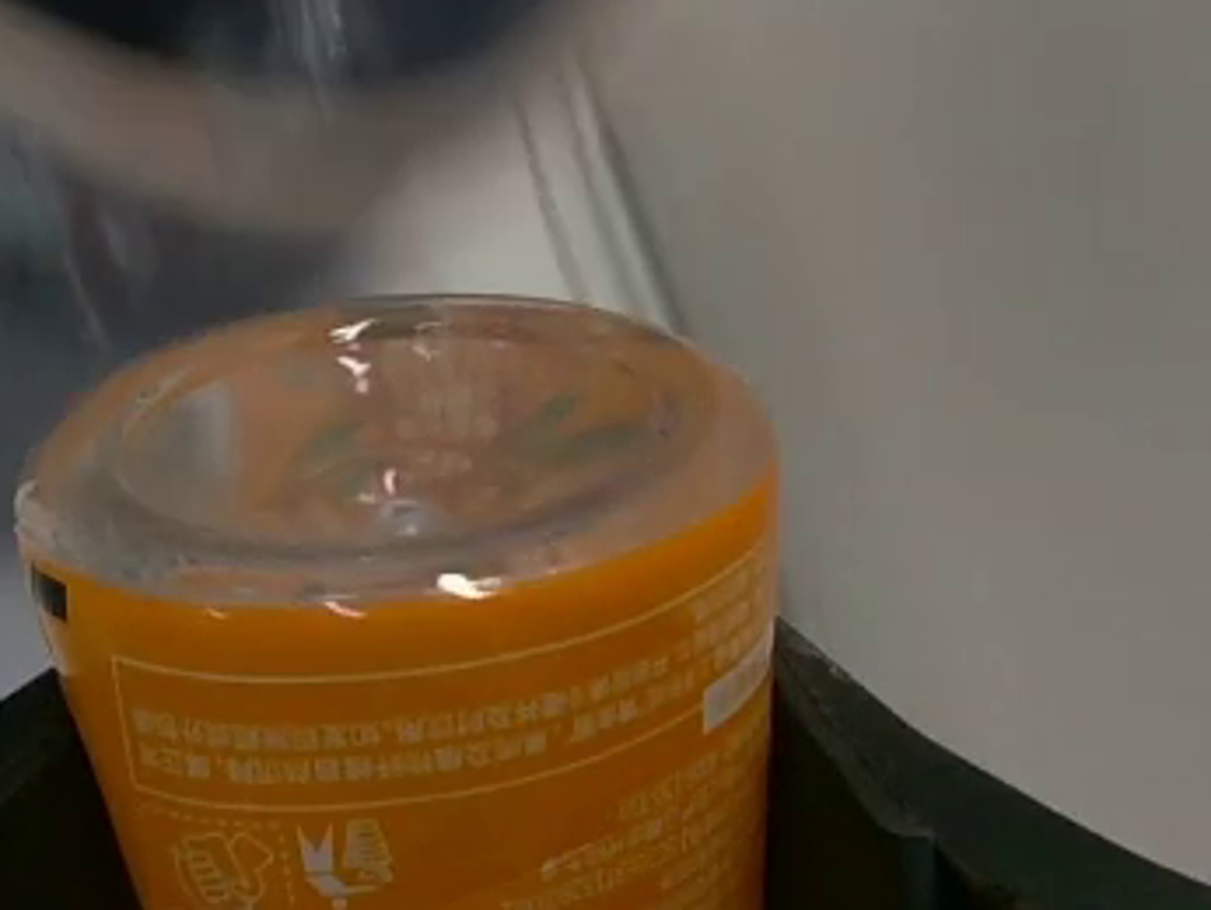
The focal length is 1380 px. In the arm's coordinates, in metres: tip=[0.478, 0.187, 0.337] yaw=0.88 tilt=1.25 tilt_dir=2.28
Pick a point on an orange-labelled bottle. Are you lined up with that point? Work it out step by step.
Orange-labelled bottle: at (418, 757)
Where the gripper would land if lowered straight down: (463, 642)
Gap right in the picture ≈ -0.026 m
Gap up in the picture ≈ -0.020 m
Picture right, in the arm's axes = (cos(yaw), sin(yaw)) = (cos(0.88), sin(0.88)) = (0.637, 0.771)
Picture up, in the arm's axes = (-sin(yaw), cos(yaw)) = (-0.771, 0.637)
Move = gap right · picture right + gap up · picture up = -0.026 · (0.637, 0.771) + (-0.020) · (-0.771, 0.637) = (-0.001, -0.033) m
New position = tip + move = (0.478, 0.187) + (-0.001, -0.033) = (0.477, 0.154) m
Length of the move = √((-0.001)² + (-0.033)²) = 0.033 m
Lined up (within 0.02 m)? 0.033 ≥ 0.02, so no
